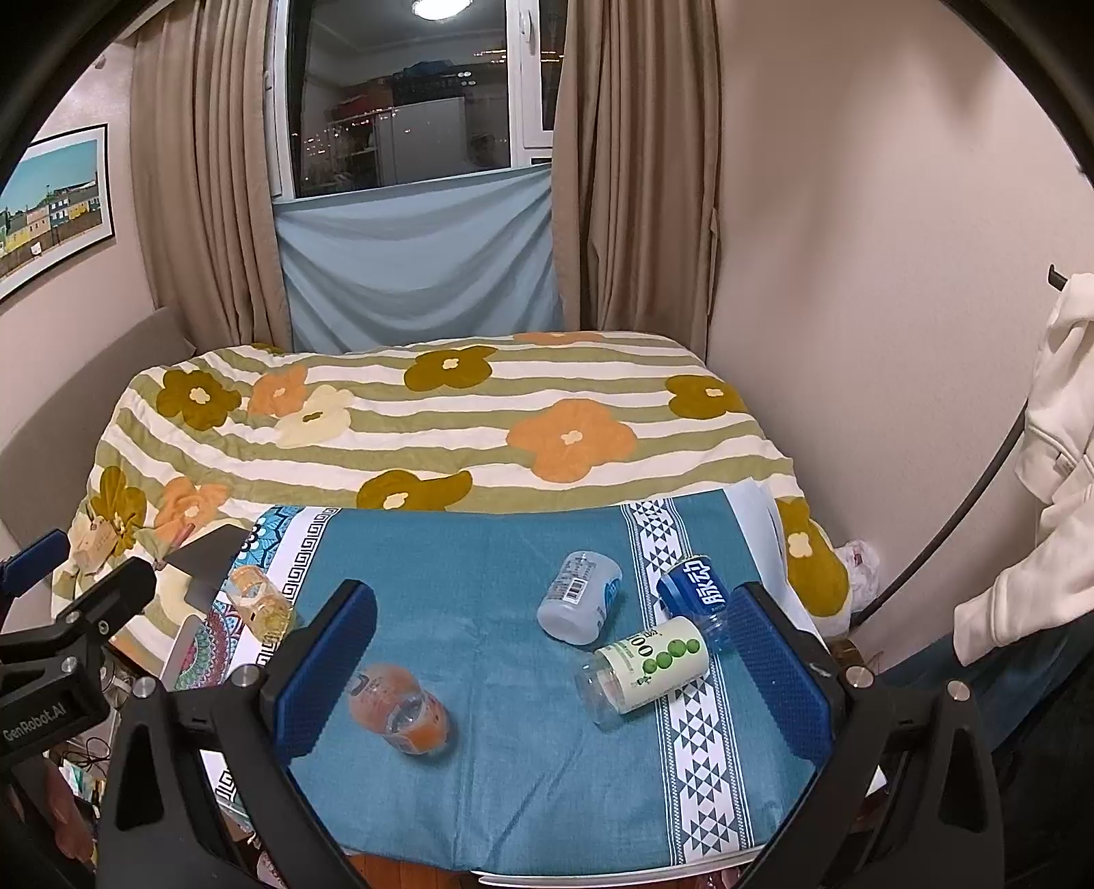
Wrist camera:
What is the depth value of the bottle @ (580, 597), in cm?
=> 35.5 centimeters
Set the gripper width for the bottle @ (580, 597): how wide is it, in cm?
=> 5.8 centimeters
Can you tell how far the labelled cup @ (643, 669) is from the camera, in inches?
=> 11.8 inches
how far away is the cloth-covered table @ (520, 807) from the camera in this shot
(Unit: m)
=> 0.257 meters
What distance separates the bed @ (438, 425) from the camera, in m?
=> 0.982 meters
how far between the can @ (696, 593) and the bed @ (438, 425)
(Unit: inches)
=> 30.5 inches
